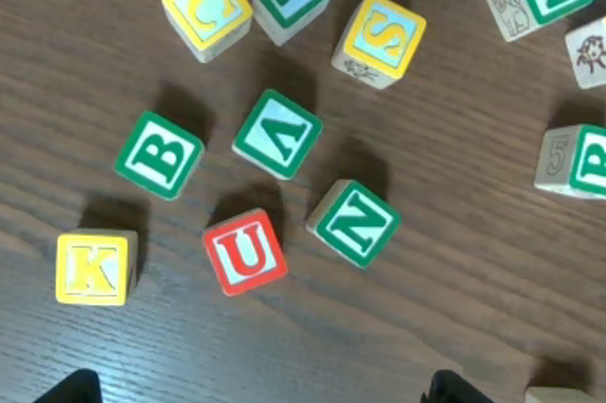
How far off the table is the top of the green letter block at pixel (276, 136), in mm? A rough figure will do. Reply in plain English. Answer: It reaches 31 mm.
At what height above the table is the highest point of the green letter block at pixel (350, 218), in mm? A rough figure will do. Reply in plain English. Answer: Its top is 31 mm up.
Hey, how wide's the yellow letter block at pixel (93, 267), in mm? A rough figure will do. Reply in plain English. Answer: roughly 33 mm
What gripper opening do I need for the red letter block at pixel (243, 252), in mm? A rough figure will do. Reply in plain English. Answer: roughly 30 mm
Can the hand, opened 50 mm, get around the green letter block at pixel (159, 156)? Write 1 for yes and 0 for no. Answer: 1
